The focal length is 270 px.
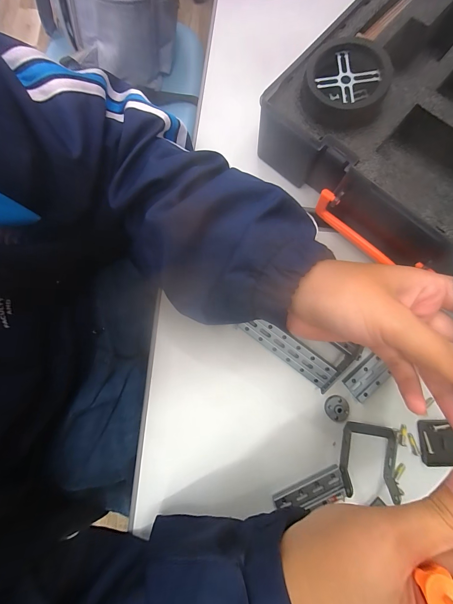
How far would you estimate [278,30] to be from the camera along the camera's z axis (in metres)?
0.362

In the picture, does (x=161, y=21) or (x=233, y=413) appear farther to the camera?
(x=161, y=21)

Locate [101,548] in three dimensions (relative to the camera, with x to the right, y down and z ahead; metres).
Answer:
(-0.103, 0.202, 0.248)

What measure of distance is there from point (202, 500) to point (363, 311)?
0.221m

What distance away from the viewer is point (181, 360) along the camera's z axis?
26.6 centimetres

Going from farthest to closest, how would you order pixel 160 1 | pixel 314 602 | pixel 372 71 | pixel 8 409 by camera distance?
pixel 160 1 > pixel 8 409 > pixel 372 71 > pixel 314 602

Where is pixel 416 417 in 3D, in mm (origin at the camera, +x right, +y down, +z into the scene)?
(183, 108, 262)

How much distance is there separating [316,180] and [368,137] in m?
0.063

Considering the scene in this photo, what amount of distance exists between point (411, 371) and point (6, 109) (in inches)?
11.93

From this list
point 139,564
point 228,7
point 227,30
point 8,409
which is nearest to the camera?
point 139,564

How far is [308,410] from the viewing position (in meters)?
0.258

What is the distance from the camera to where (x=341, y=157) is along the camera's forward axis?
0.647 ft

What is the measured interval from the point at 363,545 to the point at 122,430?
34.4 cm

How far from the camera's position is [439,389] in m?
0.160

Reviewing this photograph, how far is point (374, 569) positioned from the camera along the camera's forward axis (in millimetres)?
128

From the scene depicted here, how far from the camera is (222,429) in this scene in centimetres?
26.3

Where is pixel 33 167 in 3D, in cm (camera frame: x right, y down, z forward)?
(-12.9, -9.2, 17.4)

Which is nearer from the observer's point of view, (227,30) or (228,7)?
(228,7)

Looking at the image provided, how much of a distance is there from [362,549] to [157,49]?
2.539ft

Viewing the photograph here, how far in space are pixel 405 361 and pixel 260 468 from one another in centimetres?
15.6

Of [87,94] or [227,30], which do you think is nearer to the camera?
[87,94]

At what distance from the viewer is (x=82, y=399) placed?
38.5 centimetres

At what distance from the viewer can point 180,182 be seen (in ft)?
0.659
